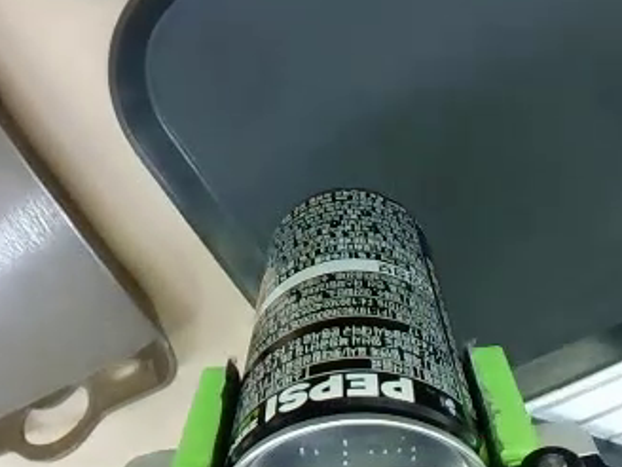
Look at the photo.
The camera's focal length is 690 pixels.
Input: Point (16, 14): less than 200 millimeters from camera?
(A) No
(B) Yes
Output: A
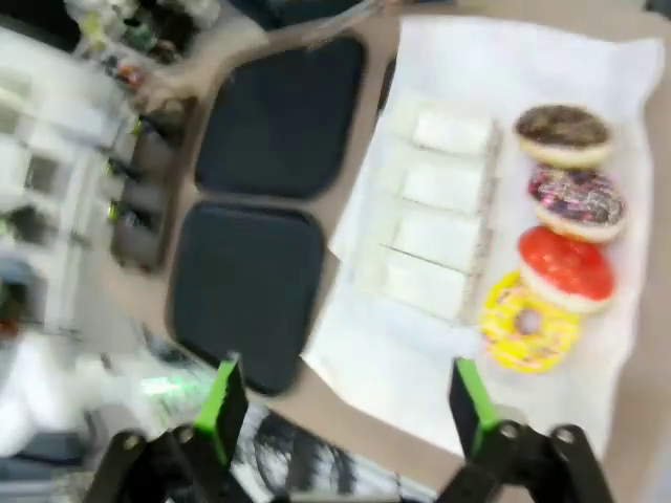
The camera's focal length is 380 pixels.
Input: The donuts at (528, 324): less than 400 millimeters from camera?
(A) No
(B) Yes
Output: B
